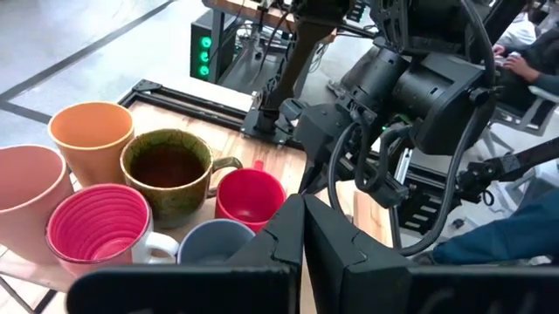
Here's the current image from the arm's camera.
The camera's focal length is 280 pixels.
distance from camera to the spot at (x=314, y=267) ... 0.08 meters
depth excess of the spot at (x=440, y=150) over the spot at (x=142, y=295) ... 0.24 meters
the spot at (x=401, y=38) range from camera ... 0.26 meters
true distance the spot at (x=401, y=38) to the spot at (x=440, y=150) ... 0.11 meters
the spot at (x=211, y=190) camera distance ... 0.41 meters
